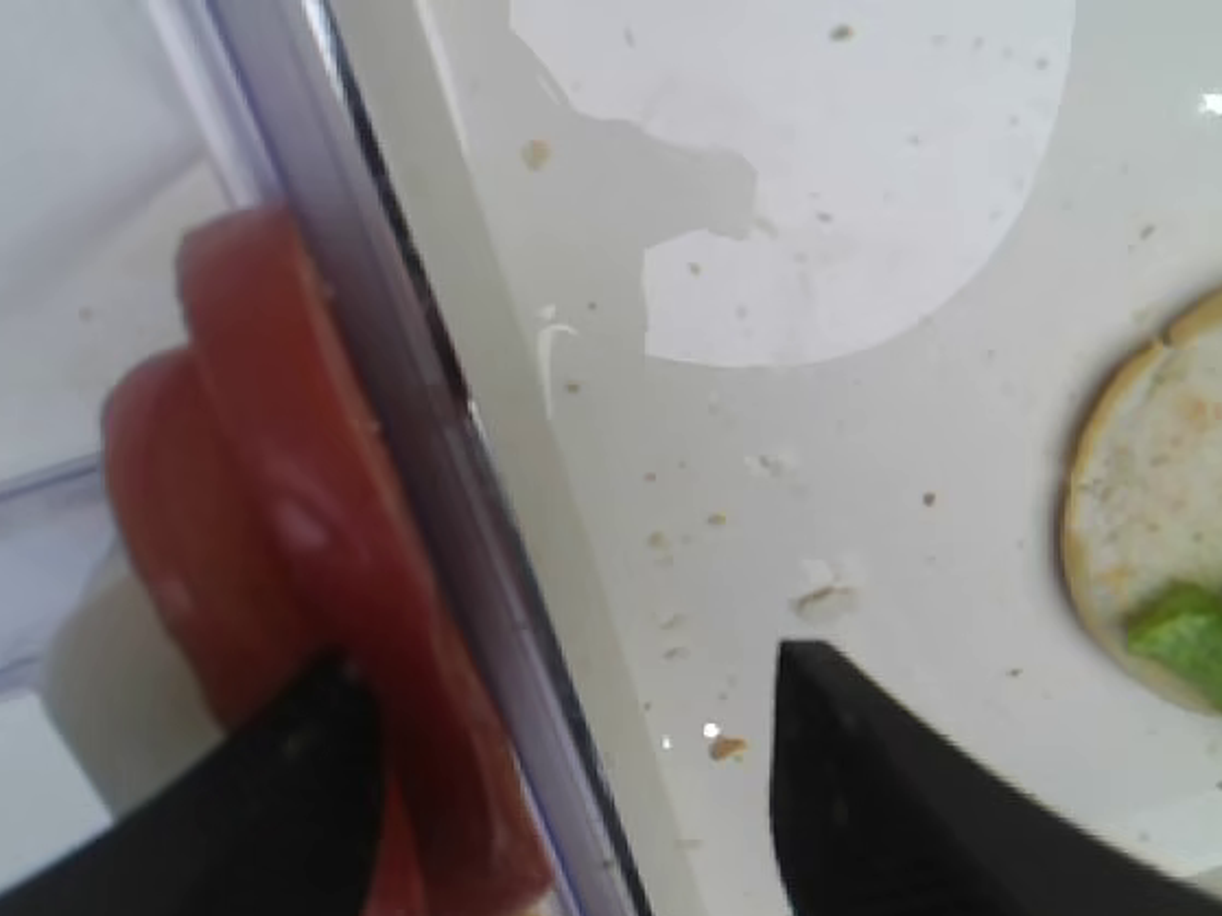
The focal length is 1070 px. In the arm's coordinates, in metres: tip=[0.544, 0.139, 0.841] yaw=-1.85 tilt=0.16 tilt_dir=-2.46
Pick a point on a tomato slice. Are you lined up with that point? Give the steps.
Tomato slice: pixel (298, 425)
Where the gripper would land: (527, 491)
Error right in the image: about -0.027 m
Error up in the image: about 0.037 m
Image right, in the arm's axes = (cos(yaw), sin(yaw)) = (cos(-1.85), sin(-1.85)) = (-0.276, -0.961)
Image up, in the arm's axes = (-sin(yaw), cos(yaw)) = (0.961, -0.276)
Move = error right * image right + error up * image up = -0.027 * (-0.276, -0.961) + 0.037 * (0.961, -0.276) = (0.043, 0.016) m
New position = tip + move = (0.544, 0.139) + (0.043, 0.016) = (0.587, 0.155) m
Length of the move = sqrt(0.043^2 + 0.016^2) = 0.046 m
Lined up (within 0.02 m)? 0.046 >= 0.02, so no
